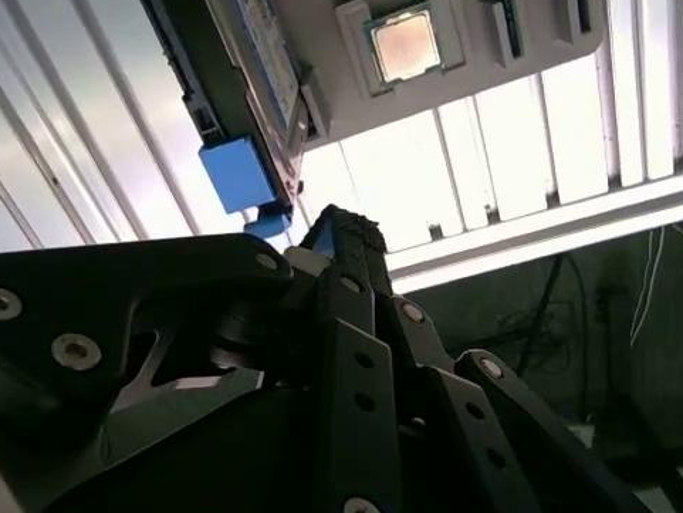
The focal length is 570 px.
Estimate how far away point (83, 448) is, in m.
0.07
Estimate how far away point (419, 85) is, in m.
0.33
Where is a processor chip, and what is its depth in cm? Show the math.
Pixel: (405, 49)
Opposite edges: (397, 15), (412, 77)
Size in pixels = sqrt((412 - 397)^2 + (77 - 15)^2) = 64 px
True size: about 3.4 cm
Distance = focal length * true size / size in pixels = 570 * 3.4 / 64 = 30.3 cm
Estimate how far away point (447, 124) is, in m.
0.35
